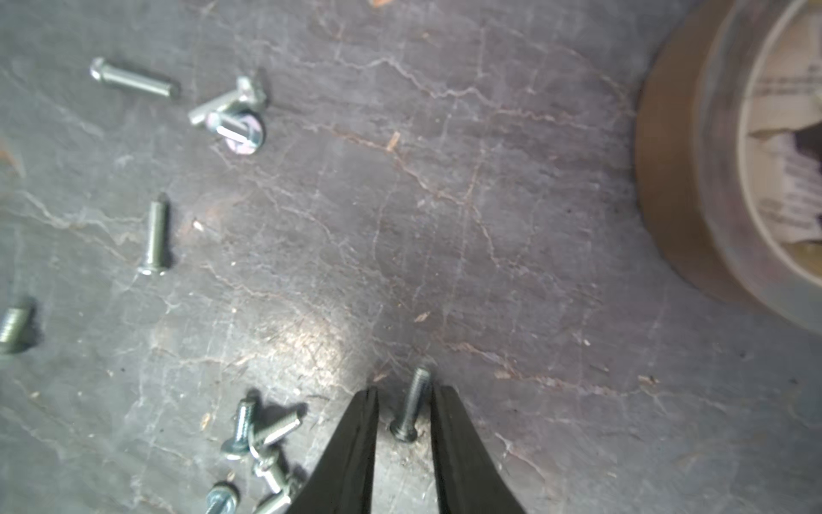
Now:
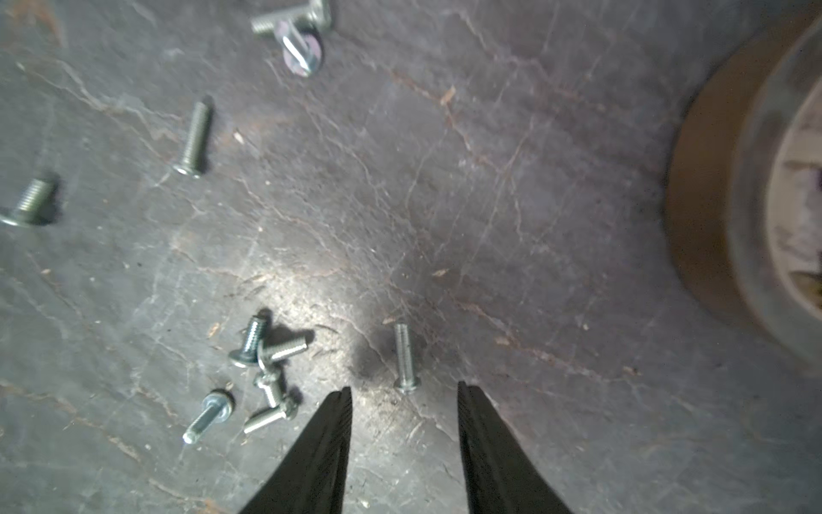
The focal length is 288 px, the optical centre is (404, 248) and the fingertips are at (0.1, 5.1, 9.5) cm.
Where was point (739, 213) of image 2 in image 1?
[713, 198]
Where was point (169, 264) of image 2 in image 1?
[151, 363]
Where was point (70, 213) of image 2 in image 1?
[50, 333]
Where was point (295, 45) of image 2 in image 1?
[231, 129]
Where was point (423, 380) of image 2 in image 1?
[427, 433]
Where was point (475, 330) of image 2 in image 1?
[471, 369]
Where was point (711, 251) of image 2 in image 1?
[698, 239]
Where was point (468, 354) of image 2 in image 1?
[469, 395]
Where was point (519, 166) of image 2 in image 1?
[479, 193]
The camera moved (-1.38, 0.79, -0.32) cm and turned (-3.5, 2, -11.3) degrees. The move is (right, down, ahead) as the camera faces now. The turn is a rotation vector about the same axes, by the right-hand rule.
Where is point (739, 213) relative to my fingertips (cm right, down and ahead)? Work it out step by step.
Same point in image 1: (713, 198)
Lens distortion: small
Without the rotation = (713, 198) rotated by (3.5, -2, 11.3) degrees = (699, 241)
Shift in x = 699 - 739 = -40 px
Pixels from centre = 699 - 404 = 295 px
Depth = (focal length * move right - pixels from centre * move ahead) / shift = (288 * (-1.38) - 295 * (-0.32)) / (-40) = (-397.44 - (-94.4)) / (-40) = -303.04 / (-40) = 7.6 cm
Right of the camera = (x - centre x) * depth / focal length = (739 - 404) * 7.6 / 288 = 8.8 cm
Down from the camera = (y - centre y) * depth / focal length = (213 - 248) * 7.6 / 288 = -0.9 cm
From the fingertips = (right, down, depth) - fingertips = (8.8, -0.9, 7.6) - (0.1, 5.1, 9.5) = (8.7, -6.0, -1.9) cm
Between the fingers? no
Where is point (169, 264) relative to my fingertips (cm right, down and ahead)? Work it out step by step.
Same point in image 1: (151, 363)
Lens distortion: small
Without the rotation = (151, 363) rotated by (3.5, -2, 11.3) degrees = (121, 294)
Shift in x = 121 - 169 = -48 px
Pixels from centre = 121 - 404 = -283 px
Depth = (focal length * move right - pixels from centre * move ahead) / shift = (288 * (-1.38) - (-283) * (-0.32)) / (-48) = (-397.44 - 90.56) / (-48) = -488 / (-48) = 10.2 cm
Right of the camera = (x - centre x) * depth / focal length = (169 - 404) * 10.2 / 288 = -8.3 cm
Down from the camera = (y - centre y) * depth / focal length = (264 - 248) * 10.2 / 288 = 0.6 cm
From the fingertips = (right, down, depth) - fingertips = (-8.3, 0.6, 10.2) - (0.1, 5.1, 9.5) = (-8.4, -4.5, 0.7) cm
Between the fingers? no
